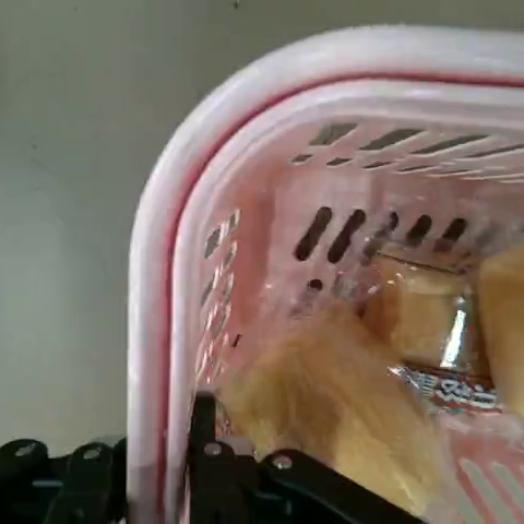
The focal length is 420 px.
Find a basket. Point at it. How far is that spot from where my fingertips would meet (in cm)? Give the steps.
Where the fingertips would meet: at (191, 412), depth ~ 15.6 cm
Basket: at (352, 114), depth ~ 9.5 cm
Forward = object depth - fingertip depth = 9.5 - 15.6 = -6.1 cm
Right of the fingertips ~ 4.0 cm
Down from the fingertips ~ -8.8 cm
Distance = sqrt(forward**2 + right**2 + down**2) = sqrt((-6.1)**2 + 4.0**2 + (-8.8)**2) = 11.4 cm
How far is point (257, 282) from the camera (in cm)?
25.9
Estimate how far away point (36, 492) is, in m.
0.094
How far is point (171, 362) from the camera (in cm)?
10.2
